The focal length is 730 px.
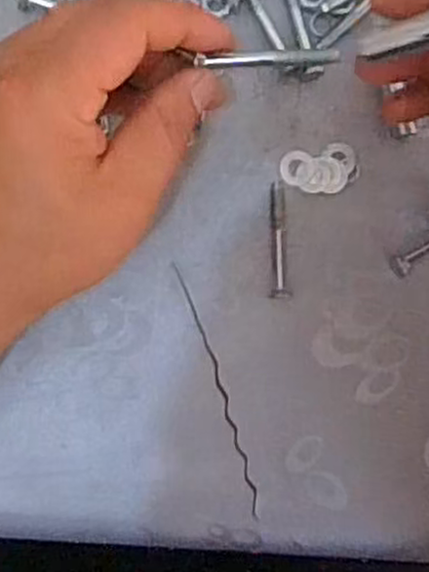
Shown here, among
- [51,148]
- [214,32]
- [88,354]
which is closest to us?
[51,148]

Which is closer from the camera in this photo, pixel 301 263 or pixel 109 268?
pixel 109 268

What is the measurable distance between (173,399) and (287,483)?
0.07m

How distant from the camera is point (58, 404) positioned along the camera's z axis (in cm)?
34.5

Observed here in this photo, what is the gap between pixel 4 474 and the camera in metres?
0.34

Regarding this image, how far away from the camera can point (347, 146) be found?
358mm

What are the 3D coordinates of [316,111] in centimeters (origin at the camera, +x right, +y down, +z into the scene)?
(4.9, -8.4, 35.8)

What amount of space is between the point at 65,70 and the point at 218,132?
132 mm

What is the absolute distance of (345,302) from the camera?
0.35 meters

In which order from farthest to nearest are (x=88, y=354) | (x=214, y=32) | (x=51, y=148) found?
(x=88, y=354) > (x=214, y=32) > (x=51, y=148)

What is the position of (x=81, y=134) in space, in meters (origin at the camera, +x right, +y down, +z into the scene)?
(-0.043, -0.049, 0.238)

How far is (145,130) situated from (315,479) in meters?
0.19

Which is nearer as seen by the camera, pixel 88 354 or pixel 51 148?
pixel 51 148

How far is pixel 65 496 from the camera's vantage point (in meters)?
0.34

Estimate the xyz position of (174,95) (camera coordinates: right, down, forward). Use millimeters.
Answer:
(-15, -69, 271)

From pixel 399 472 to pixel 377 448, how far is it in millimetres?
16

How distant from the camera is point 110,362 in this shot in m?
0.35

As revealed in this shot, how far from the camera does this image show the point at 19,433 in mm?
343

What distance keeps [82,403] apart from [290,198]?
0.462ft

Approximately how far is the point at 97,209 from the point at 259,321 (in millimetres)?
123

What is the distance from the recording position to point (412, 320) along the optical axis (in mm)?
355

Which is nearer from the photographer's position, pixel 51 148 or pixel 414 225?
pixel 51 148

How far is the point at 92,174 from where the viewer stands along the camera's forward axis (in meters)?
0.25
